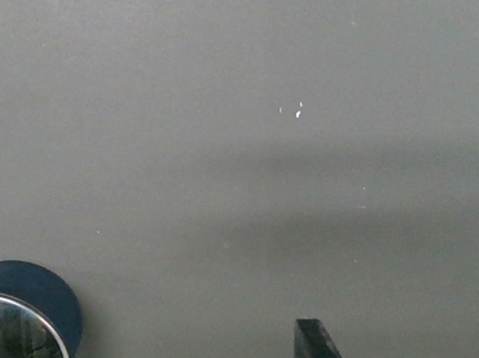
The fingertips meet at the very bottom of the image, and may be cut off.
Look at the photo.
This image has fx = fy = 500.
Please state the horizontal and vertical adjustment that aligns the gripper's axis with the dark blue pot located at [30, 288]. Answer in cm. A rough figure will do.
Shift 16 cm left and 11 cm down.
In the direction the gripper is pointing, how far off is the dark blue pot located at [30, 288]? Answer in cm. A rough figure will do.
Approx. 37 cm.
